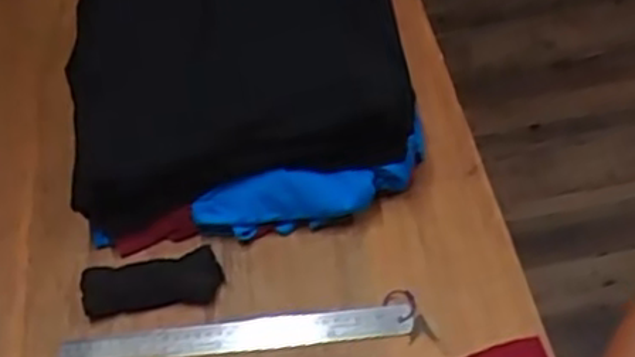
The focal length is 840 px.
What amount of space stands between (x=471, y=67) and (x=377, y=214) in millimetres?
1155

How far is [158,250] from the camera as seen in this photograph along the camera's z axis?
846 mm

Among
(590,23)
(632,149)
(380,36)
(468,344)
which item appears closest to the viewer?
(468,344)

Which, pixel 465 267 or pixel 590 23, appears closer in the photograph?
pixel 465 267

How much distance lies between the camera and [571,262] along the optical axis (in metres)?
1.64

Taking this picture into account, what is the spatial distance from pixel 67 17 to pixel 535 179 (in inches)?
43.01

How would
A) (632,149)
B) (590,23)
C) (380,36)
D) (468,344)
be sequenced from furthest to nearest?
(590,23) > (632,149) > (380,36) > (468,344)

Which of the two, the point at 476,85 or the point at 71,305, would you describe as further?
the point at 476,85

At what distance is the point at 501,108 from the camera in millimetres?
1870

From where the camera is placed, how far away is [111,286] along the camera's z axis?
2.679 feet

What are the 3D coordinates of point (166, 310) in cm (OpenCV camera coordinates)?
(-14.1, 12.3, 81.2)

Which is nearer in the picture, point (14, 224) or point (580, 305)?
point (14, 224)

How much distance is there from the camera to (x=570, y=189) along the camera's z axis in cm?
174.3

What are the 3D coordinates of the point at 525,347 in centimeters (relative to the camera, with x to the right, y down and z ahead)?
(18.2, 14.7, 74.9)

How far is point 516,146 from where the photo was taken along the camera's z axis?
5.960 ft

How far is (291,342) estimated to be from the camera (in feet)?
2.59

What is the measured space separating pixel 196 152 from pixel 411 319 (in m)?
0.25

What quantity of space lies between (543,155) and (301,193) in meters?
1.10

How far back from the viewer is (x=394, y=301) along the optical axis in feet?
2.61

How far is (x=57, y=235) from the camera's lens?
0.87 m

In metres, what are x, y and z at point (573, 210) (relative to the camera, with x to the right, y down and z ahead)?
(0.523, 0.064, 1.715)

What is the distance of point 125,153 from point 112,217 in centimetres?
6.8

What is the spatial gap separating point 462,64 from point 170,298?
1.27 meters
